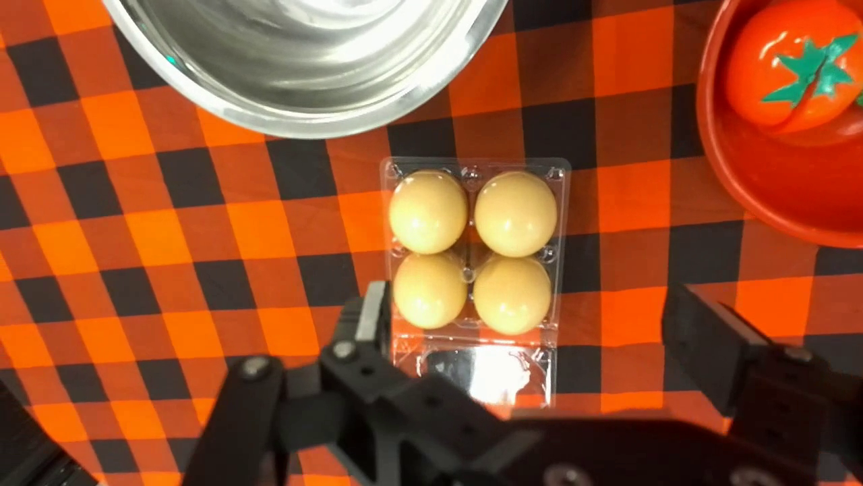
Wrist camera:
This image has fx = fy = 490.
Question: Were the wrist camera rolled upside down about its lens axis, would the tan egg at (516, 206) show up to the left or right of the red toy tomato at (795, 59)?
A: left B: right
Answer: B

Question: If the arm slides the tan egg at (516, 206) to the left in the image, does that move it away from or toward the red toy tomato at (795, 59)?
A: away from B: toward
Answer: A

